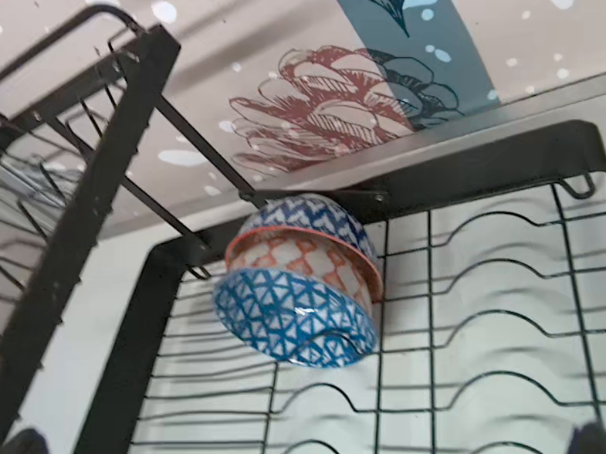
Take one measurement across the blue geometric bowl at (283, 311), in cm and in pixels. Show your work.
True size ≈ 11.6 cm
Edges: (214, 294), (376, 344)
Size in pixels = √((376 - 214)² + (344 - 294)²) = 170 px
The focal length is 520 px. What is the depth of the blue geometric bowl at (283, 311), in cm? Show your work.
Depth = focal length × true size / size in pixels = 520 × 11.6 / 170 = 35.5 cm
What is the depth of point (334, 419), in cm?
35.6
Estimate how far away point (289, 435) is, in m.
0.372
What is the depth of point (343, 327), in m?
0.349
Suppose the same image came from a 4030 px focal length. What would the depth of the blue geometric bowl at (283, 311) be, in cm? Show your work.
Depth = focal length × true size / size in pixels = 4030 × 11.6 / 170 = 275.0 cm
